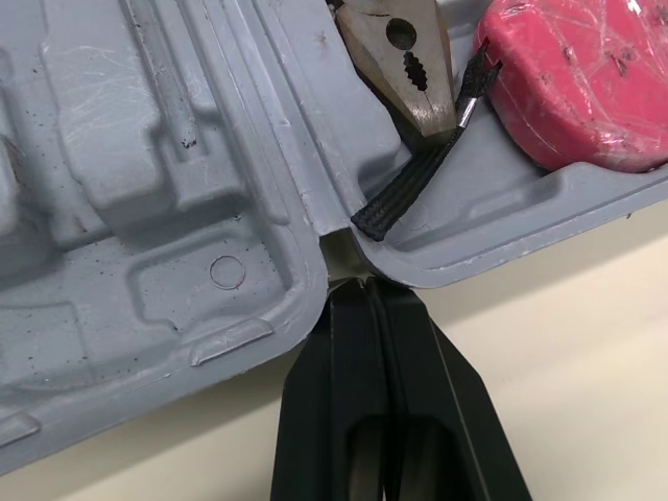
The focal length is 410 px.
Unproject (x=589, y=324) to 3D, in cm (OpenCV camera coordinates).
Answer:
(6.8, 1.8, 10.8)

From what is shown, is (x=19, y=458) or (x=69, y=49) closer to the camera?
(x=19, y=458)

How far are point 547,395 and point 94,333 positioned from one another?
0.110 meters

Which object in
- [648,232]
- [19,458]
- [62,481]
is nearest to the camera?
[19,458]

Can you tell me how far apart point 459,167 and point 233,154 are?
5.9 centimetres

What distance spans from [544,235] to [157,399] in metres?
0.083

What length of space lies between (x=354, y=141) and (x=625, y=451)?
0.102m

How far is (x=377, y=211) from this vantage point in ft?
0.267

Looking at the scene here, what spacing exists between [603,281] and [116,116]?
129mm

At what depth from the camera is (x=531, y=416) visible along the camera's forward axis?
0.332ft

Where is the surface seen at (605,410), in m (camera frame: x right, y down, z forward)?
(0.070, 0.040, 0.104)

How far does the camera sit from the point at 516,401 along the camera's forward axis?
0.102m

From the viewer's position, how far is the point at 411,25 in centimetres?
10.1

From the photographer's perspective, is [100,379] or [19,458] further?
[100,379]

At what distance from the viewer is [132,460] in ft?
0.293

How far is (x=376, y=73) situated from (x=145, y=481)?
0.107m

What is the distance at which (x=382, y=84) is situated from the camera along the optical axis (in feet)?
0.319

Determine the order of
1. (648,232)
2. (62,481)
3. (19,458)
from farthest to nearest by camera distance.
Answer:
(648,232) > (62,481) > (19,458)

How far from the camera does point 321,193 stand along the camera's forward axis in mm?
85

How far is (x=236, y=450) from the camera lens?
0.092 meters

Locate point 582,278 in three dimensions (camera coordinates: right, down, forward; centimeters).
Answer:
(6.8, 0.6, 11.1)

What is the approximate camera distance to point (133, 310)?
0.091 m

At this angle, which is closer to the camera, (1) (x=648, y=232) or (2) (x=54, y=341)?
(2) (x=54, y=341)
